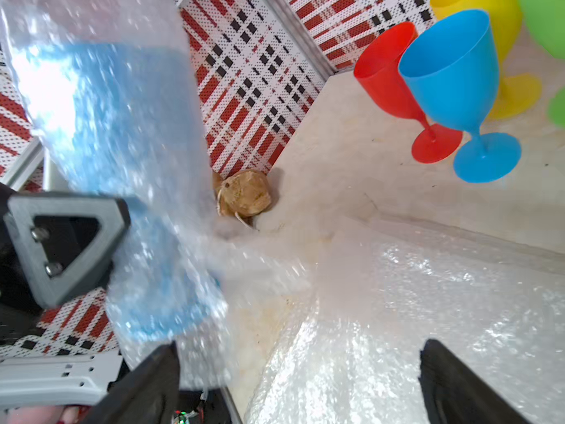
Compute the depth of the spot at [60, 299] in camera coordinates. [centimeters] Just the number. 17.4
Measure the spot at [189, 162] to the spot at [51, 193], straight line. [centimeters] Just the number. 8.3
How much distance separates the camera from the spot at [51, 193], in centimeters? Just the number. 17.0
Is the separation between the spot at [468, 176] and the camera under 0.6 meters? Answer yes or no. yes
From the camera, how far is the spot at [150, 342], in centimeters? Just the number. 18.3
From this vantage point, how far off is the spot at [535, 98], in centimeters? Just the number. 34.0
